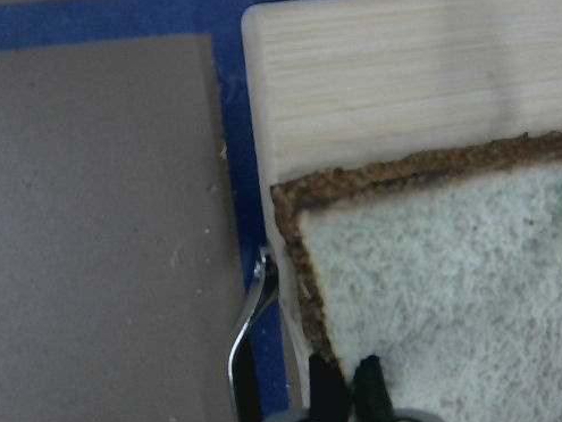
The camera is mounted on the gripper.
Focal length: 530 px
### What depth does the camera see pixel column 9, row 140 at? Tell me briefly.
0.131 m, roughly.

### Could you estimate how far pixel column 380, row 267 is from the camera? Tell me briefly.
Maybe 0.133 m.

### In three-dimensional space, how far apart are pixel column 50, row 100 and pixel column 128, row 301? Tell me briefly.
Roughly 0.059 m.

### How far off is pixel column 1, row 19 from whoever took this picture? Tell me briefly.
It's 0.121 m away.

### does pixel column 128, row 301 sit closer to the lens than pixel column 50, row 100 does
no

### I'd like the distance from the camera to pixel column 546, row 51. Tell me briefly.
0.139 m, roughly.

### How much is the distance from pixel column 9, row 140 to pixel column 1, row 19? Tell me briefly.
The distance is about 0.028 m.

### What depth would a depth sensor at the camera report for pixel column 493, row 102? Tell me briefly.
That's 0.141 m.

